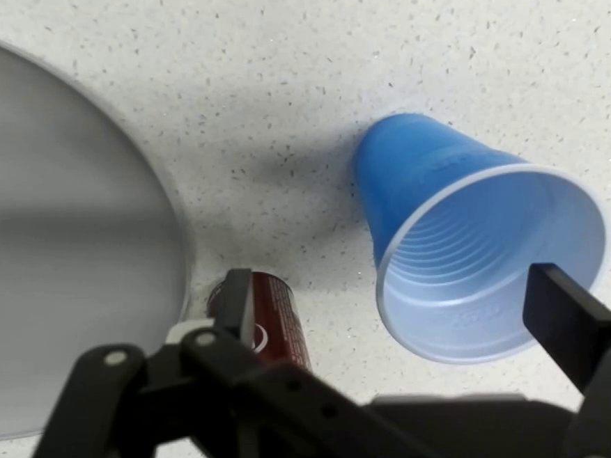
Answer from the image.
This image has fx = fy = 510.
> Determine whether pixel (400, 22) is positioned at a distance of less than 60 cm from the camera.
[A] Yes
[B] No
[A]
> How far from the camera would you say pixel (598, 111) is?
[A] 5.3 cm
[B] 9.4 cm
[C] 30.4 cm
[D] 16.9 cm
[C]
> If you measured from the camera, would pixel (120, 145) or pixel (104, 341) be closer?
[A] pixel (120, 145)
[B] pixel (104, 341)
[A]
